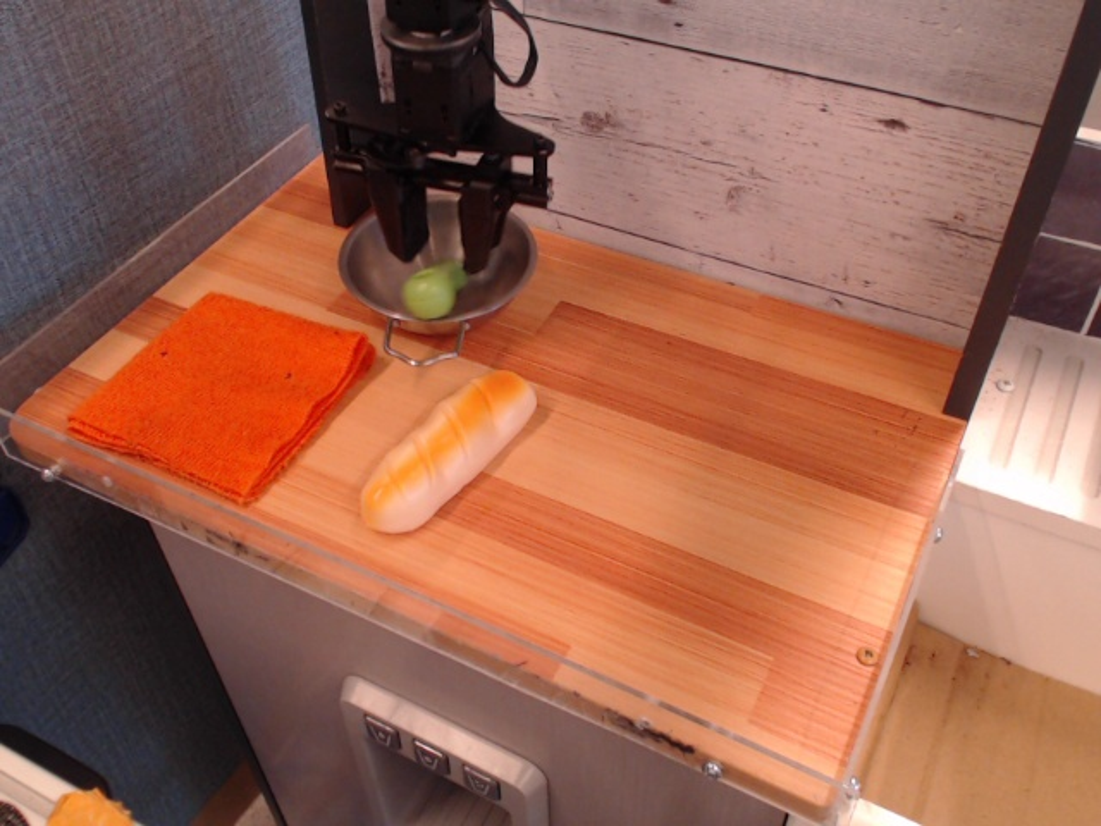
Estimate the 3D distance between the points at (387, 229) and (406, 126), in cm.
5.5
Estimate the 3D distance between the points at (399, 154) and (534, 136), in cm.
6.3
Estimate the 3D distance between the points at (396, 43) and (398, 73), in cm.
1.8
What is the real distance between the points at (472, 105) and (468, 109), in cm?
0.4
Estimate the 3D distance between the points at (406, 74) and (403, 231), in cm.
7.8
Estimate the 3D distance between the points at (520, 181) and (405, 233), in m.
0.06
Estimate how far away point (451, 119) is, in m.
0.43
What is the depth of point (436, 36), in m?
0.41
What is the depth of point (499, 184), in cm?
45.1
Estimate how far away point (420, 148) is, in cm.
44.0
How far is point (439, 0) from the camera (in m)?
0.40
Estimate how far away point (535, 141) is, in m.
0.44
